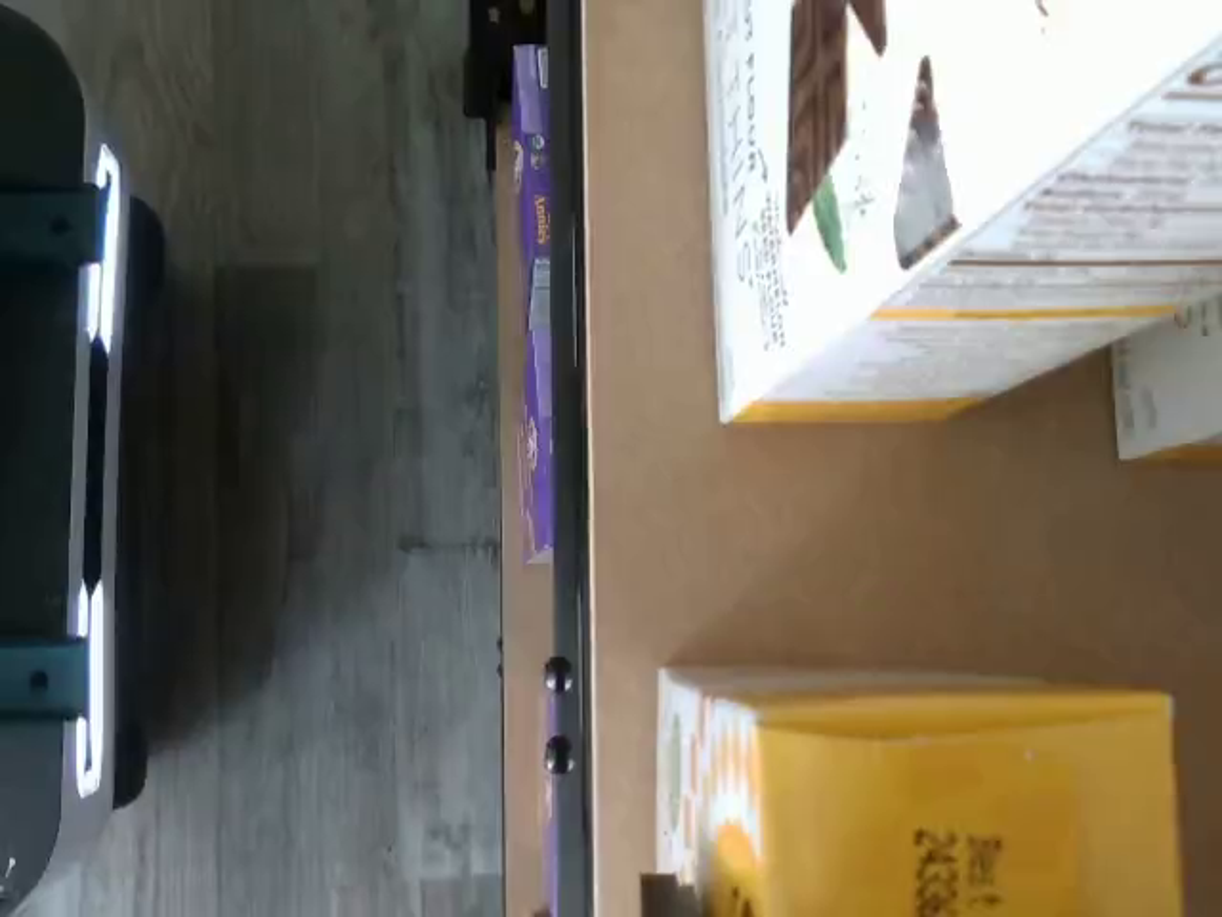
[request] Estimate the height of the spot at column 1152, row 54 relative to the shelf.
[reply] Roughly 0.168 m
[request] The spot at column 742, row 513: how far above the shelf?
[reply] Roughly 0.000 m
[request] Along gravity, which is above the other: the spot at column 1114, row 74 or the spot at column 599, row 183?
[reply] The spot at column 1114, row 74
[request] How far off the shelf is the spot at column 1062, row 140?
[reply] Roughly 0.152 m
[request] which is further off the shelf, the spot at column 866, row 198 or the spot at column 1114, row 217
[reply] The spot at column 1114, row 217
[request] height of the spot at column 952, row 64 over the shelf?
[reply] Roughly 0.134 m
